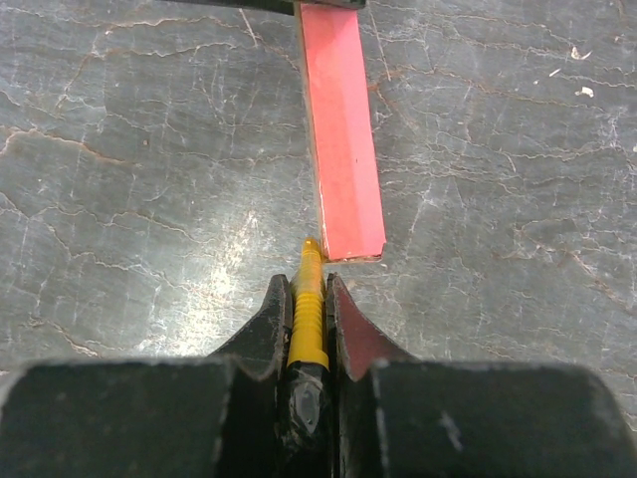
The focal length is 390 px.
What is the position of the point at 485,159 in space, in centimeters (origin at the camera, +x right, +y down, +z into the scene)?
(10.5, -5.0, 24.1)

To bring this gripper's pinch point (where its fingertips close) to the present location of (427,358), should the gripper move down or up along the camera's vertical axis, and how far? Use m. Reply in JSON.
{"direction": "down", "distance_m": 0.055}

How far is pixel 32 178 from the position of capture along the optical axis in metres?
0.26

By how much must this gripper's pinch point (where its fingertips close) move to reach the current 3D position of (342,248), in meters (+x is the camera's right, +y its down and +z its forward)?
(0.013, -0.015, 0.014)

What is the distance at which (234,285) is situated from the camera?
0.805 feet

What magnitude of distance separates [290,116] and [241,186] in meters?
0.06

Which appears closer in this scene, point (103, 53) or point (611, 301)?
point (611, 301)

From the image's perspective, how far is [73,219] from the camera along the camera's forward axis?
253mm

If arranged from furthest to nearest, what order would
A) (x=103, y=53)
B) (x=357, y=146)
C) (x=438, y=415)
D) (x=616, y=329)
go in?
(x=103, y=53) > (x=616, y=329) > (x=357, y=146) > (x=438, y=415)

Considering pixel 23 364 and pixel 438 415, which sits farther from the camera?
pixel 23 364

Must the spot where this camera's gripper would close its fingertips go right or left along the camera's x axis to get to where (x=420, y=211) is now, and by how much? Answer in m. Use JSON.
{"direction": "right", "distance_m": 0.067}

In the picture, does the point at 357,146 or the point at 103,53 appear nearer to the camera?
the point at 357,146

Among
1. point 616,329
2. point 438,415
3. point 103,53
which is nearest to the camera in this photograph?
point 438,415

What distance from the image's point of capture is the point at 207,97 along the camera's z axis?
25.2cm

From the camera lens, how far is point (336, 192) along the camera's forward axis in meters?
0.16

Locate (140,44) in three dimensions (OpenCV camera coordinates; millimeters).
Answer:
(-117, -130, 256)

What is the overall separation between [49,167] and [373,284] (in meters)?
0.23

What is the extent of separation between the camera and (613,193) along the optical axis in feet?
0.77

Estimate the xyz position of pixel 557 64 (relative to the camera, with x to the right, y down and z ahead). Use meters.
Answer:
(0.151, -0.110, 0.241)

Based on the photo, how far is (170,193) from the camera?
250 millimetres

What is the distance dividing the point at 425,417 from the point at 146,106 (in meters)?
0.27

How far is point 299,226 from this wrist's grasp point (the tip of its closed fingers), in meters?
0.10

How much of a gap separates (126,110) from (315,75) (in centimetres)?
15.6

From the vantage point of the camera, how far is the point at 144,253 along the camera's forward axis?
24.9 centimetres

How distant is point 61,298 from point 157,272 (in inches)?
2.64

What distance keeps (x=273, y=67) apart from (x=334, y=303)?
188 mm

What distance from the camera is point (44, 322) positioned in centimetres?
25.1
